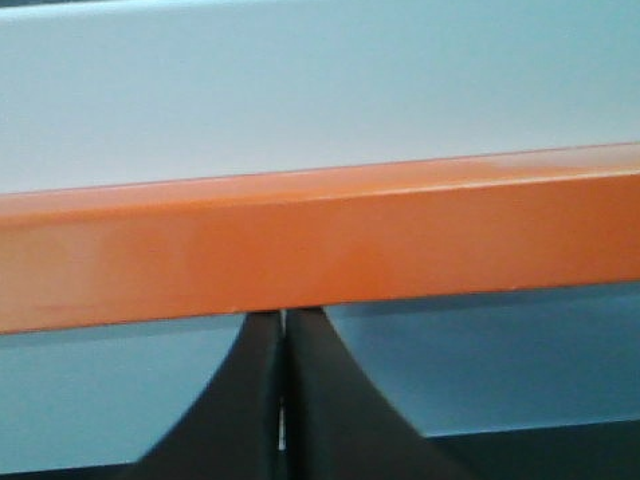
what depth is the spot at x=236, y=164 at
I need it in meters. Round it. about 0.15 m
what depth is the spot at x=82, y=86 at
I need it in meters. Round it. about 0.15 m
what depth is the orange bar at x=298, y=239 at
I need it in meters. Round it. about 0.10 m
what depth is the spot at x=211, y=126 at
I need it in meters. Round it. about 0.15 m
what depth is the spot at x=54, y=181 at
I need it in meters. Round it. about 0.15 m
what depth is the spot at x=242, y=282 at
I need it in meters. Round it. about 0.11 m
